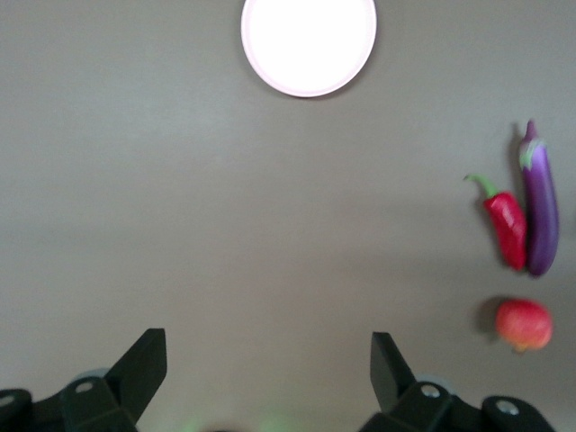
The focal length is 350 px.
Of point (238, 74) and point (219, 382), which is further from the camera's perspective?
point (219, 382)

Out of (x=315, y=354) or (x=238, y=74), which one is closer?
(x=238, y=74)

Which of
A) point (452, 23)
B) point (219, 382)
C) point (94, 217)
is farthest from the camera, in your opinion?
point (219, 382)

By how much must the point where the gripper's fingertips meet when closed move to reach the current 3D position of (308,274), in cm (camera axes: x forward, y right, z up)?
(44.1, 4.0, -3.3)

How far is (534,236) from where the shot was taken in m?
0.55

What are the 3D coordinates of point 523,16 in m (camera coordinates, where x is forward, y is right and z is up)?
(0.521, 0.350, 0.306)

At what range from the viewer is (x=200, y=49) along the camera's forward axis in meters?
0.55

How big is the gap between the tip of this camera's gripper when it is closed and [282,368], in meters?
0.52

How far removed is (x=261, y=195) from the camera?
23.03 inches

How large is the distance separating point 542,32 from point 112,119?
687mm

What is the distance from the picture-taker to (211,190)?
23.13 inches

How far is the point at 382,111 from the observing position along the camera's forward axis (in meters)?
0.55

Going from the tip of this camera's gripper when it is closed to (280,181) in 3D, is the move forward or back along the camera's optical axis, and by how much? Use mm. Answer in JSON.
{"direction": "forward", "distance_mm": 415}

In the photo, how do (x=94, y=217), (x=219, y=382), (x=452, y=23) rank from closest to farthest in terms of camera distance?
(x=452, y=23), (x=94, y=217), (x=219, y=382)

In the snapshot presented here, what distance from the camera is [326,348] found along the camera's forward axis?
0.63 m

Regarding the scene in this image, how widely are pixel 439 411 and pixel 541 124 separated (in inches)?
23.99

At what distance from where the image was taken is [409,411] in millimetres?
94

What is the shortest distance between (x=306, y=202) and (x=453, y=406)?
49.1cm

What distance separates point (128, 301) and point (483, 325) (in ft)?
2.08

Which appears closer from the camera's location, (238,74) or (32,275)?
(238,74)

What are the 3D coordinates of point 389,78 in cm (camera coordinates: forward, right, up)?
(54.4, 15.4, 22.1)

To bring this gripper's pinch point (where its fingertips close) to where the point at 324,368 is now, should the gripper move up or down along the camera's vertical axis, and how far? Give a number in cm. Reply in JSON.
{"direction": "down", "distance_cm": 20.9}

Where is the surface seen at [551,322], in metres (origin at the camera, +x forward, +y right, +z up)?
(0.597, 0.450, -0.177)

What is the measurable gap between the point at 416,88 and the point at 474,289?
0.35 m

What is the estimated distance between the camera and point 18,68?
0.57 metres

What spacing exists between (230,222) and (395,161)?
291 millimetres

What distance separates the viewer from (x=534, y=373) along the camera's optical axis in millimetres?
614
